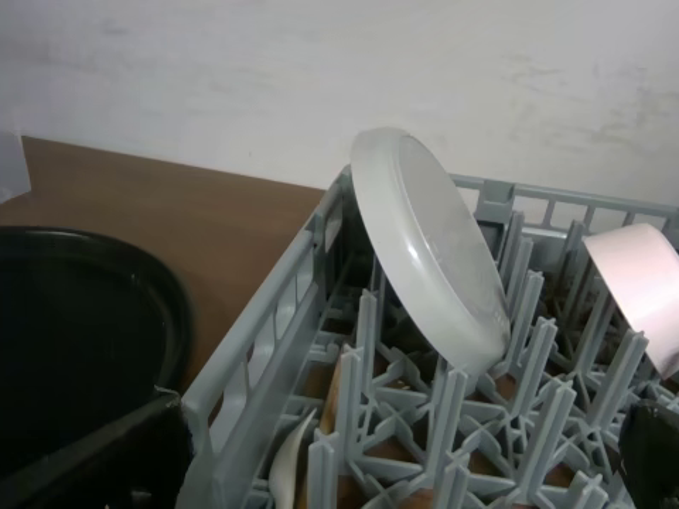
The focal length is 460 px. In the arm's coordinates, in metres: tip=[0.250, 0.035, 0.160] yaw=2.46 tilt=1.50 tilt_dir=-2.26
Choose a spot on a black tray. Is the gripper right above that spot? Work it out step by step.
Black tray: pixel (75, 325)
Spot straight below the gripper: below the image
Offset right in the image ≈ -0.239 m
Offset up in the image ≈ 0.213 m
Image right, in the arm's axes = (cos(yaw), sin(yaw)) = (cos(2.46), sin(2.46)) = (-0.777, 0.630)
Image up, in the arm's axes = (-sin(yaw), cos(yaw)) = (-0.630, -0.777)
Move = offset right × image right + offset up × image up = -0.239 × (-0.777, 0.630) + 0.213 × (-0.630, -0.777) = (0.052, -0.316) m
Goal = tip + move = (0.250, 0.035) + (0.052, -0.316) = (0.302, -0.281) m
Length of the move = √(0.052² + (-0.316)²) = 0.320 m
Lined up (within 0.02 m)? 0.320 ≥ 0.02, so no
